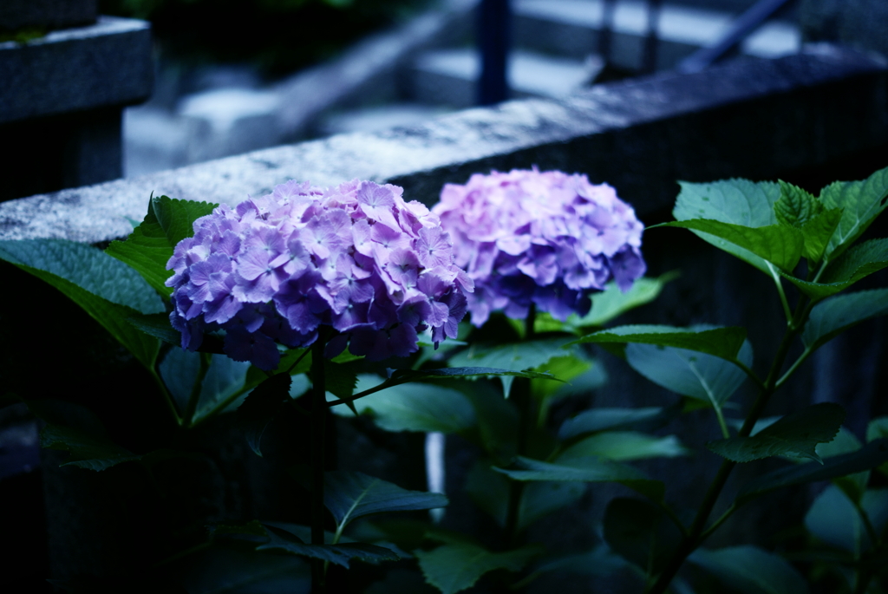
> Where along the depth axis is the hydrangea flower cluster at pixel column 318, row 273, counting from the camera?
621 mm.
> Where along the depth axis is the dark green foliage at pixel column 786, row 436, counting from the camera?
716 mm.
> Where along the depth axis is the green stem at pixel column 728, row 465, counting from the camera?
764 mm.
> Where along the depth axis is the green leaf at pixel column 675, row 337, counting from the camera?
718 mm.
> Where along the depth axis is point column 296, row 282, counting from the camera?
623 mm.
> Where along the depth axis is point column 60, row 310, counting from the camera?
735 mm.
